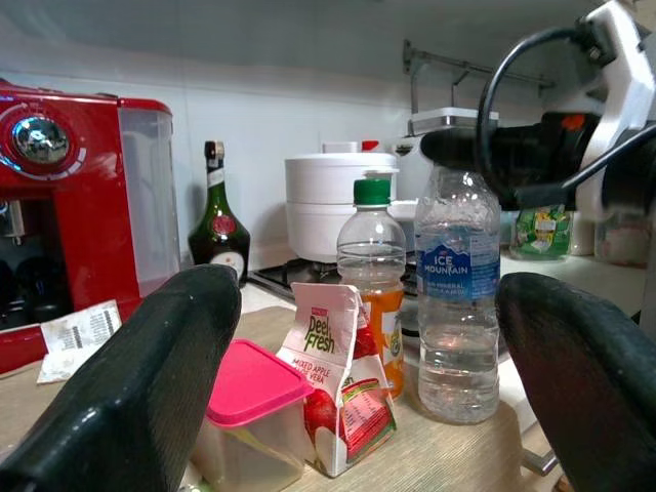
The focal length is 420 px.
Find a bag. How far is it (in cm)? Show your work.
Pixel: (329, 343)
Opposite edges: (309, 284), (357, 460)
Size in the image = sqrt((357 - 309)**2 + (460 - 284)**2) = 182 px
Physical size ~ 11.8 cm
Depth = focal length * physical size / size in the image = 420 * 11.8 / 182 = 27.2 cm
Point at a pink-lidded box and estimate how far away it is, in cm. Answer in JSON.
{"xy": [251, 443], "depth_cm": 23.5}
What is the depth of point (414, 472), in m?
0.26
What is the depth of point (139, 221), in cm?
46.9
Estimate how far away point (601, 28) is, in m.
0.23
